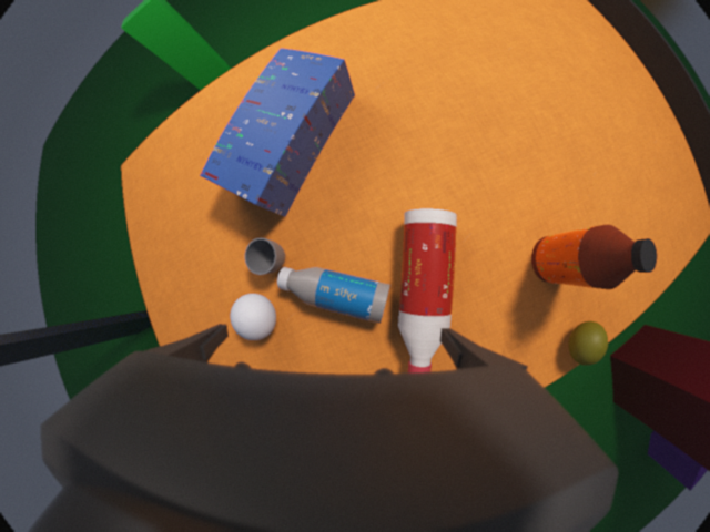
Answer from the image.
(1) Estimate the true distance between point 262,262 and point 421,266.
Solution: 9 inches
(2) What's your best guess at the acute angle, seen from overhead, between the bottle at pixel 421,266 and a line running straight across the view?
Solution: 87°
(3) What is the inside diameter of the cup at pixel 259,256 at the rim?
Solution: 2 inches
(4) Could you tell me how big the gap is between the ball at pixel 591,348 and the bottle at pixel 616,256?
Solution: 3 inches
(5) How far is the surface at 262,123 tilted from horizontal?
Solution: 0°
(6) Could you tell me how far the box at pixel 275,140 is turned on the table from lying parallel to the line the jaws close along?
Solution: 63°
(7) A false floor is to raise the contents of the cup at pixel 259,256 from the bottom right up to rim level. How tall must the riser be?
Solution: 2 inches
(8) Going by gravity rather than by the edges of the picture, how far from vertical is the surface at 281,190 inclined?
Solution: 0°
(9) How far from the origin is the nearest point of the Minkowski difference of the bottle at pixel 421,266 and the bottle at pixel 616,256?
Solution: 5 inches
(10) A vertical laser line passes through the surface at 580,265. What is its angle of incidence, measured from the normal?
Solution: 90°
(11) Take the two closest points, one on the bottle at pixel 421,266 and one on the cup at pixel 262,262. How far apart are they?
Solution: 6 inches
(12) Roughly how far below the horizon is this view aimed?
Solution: 81°
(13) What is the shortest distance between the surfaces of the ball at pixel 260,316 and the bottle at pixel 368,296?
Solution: 1 inch
